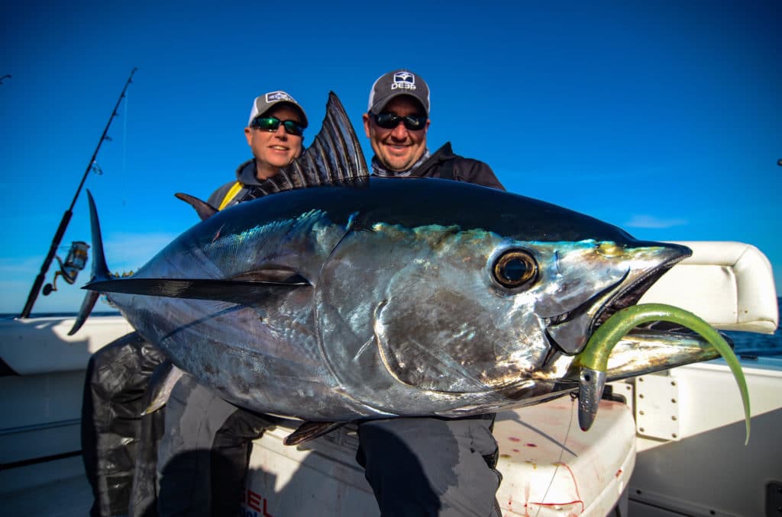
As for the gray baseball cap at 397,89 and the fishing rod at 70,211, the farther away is the fishing rod.
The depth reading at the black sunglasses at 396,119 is 1.5 m.
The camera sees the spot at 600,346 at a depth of 0.7 m.
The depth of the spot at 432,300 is 0.8 m.
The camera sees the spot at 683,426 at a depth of 1.4 m.
